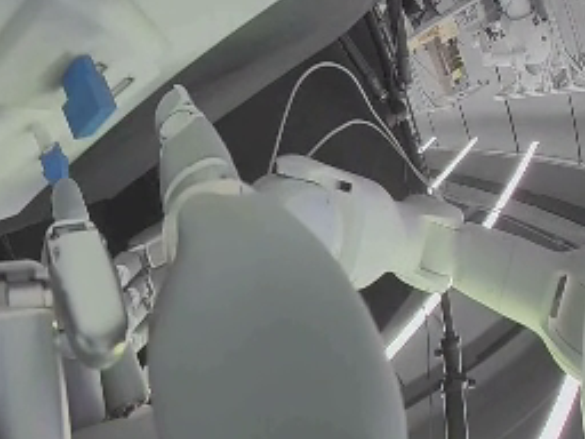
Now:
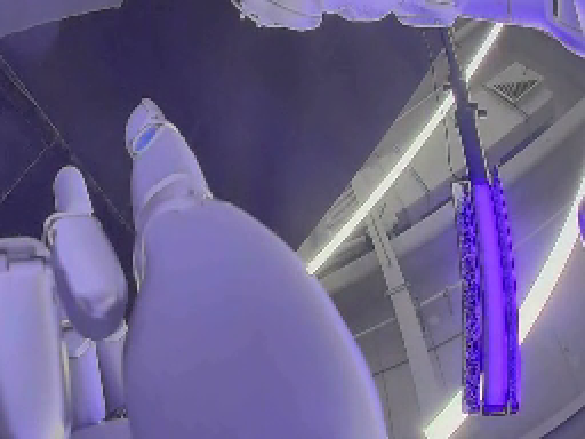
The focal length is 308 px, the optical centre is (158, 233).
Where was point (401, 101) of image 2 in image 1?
[386, 320]
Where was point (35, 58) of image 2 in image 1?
hidden
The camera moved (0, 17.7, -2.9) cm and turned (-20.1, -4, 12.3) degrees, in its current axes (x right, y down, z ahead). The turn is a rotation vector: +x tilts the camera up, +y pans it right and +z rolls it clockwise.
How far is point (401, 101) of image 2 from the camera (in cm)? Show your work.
Same point in image 1: (386, 320)
Lens distortion: too large to triangulate
Depth: about 117.1 cm
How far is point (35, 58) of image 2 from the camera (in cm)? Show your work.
Same point in image 1: hidden, so can't triangulate
Depth: about 84.0 cm
